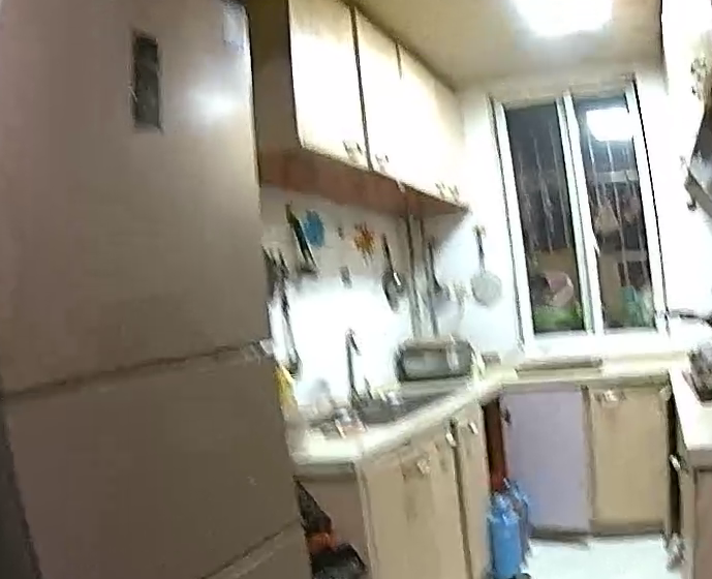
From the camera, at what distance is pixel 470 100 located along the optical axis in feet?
11.110

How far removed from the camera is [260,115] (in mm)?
1895

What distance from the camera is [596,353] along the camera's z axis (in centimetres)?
308.6

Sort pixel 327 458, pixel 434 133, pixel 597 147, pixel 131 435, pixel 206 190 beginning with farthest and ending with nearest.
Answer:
pixel 597 147, pixel 434 133, pixel 327 458, pixel 206 190, pixel 131 435

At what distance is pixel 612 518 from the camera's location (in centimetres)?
260.8

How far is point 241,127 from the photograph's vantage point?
1172 millimetres

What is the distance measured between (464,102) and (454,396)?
68.36 inches

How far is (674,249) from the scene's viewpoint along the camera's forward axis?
2.963 m

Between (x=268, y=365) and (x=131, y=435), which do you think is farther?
(x=268, y=365)

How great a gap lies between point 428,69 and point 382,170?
0.943 m

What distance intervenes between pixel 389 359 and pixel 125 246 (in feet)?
7.354

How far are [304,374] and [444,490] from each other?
0.700 meters

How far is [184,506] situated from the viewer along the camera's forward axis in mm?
923

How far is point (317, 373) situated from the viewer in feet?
8.127

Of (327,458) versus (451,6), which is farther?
(451,6)

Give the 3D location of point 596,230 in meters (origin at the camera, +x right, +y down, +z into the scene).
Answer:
(1.252, -0.350, 3.208)

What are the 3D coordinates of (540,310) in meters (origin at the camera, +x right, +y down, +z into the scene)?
(0.988, 0.098, 3.336)
